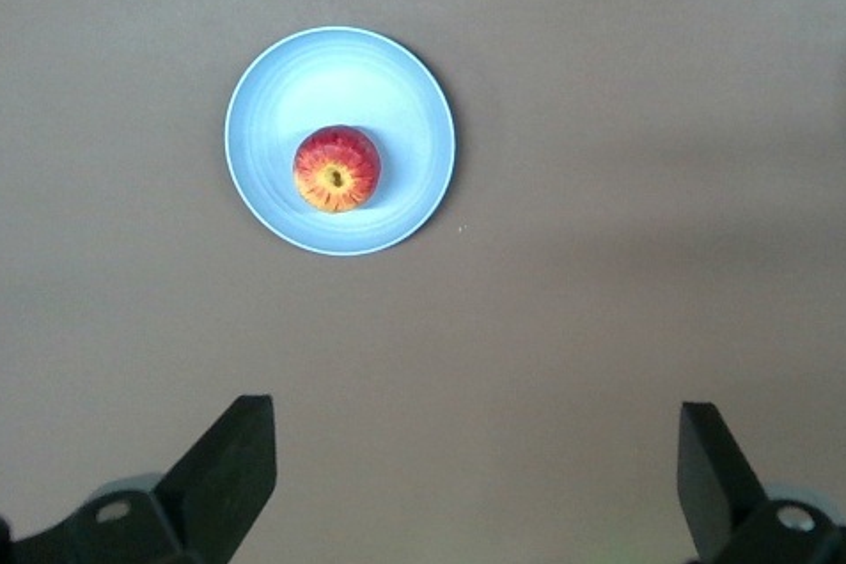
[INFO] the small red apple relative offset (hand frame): 14 cm to the left, 4 cm up, 40 cm forward
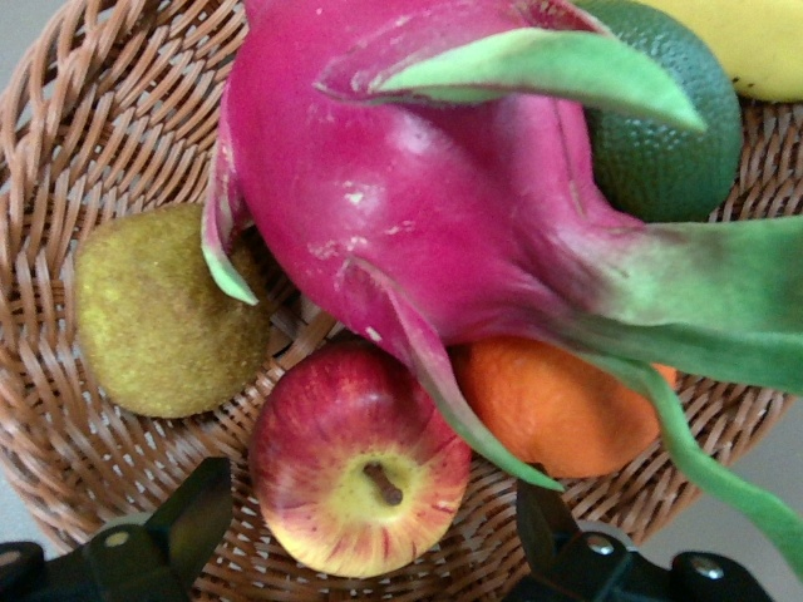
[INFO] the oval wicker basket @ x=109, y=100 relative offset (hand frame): 8 cm to the left, 13 cm up, 0 cm back
